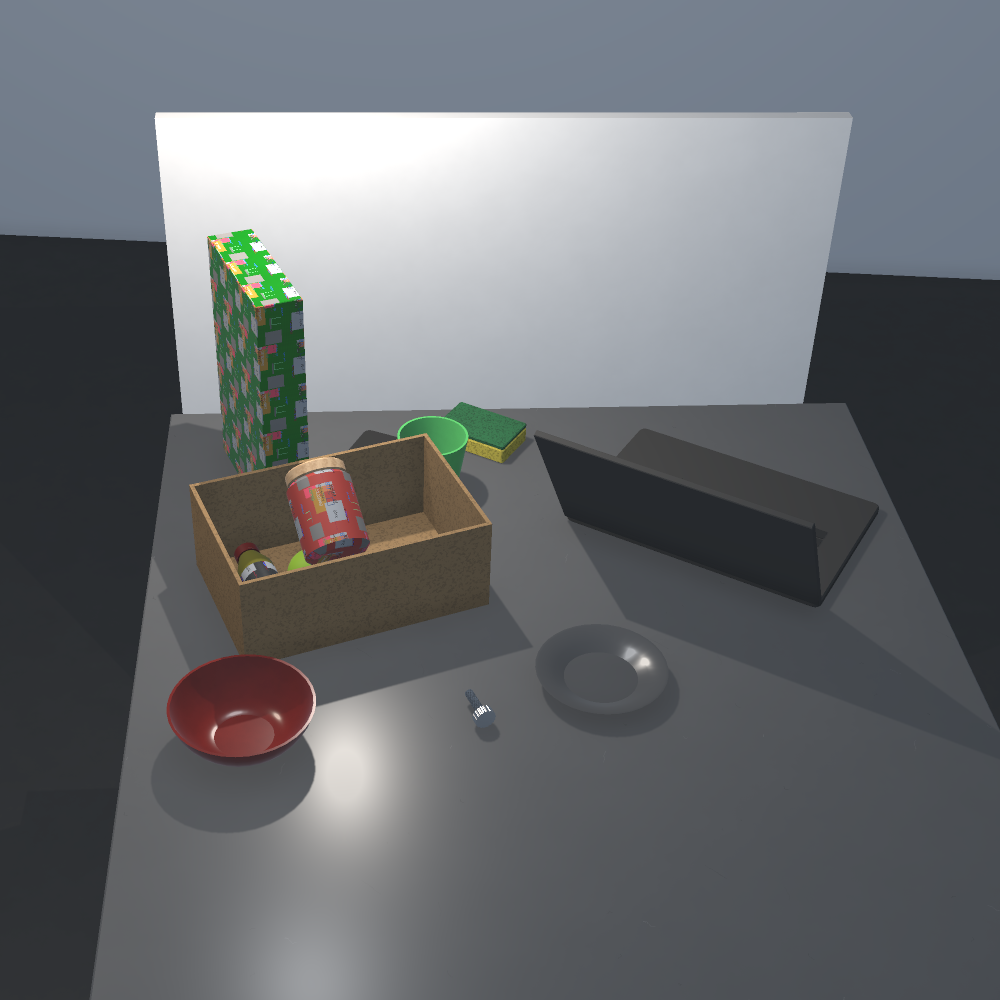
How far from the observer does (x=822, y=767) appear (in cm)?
173.1

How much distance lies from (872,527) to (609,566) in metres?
0.357

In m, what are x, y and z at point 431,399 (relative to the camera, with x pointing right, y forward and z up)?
(-0.106, 2.512, 0.156)

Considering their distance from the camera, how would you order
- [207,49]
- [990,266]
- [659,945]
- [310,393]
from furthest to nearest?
[990,266] → [207,49] → [310,393] → [659,945]

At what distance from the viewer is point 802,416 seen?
228.5 cm

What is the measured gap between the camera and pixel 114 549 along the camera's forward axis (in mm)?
3435

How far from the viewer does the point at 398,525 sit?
2.042 m

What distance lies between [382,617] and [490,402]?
0.726 m

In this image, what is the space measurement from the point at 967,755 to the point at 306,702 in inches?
28.18

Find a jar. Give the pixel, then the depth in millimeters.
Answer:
(326, 510), 1831 millimeters

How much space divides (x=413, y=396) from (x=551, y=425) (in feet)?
1.107

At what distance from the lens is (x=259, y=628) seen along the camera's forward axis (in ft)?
5.903

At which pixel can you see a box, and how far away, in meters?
[258,354], 1.882 meters

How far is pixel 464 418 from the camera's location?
2198 millimetres

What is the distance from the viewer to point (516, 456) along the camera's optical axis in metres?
2.180

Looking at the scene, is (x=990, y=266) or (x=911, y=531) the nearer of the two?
(x=911, y=531)

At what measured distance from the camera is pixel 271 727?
1743 mm

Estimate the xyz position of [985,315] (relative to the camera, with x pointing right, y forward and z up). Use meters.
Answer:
(1.316, 4.389, 0.500)

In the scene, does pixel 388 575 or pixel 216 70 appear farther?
pixel 216 70
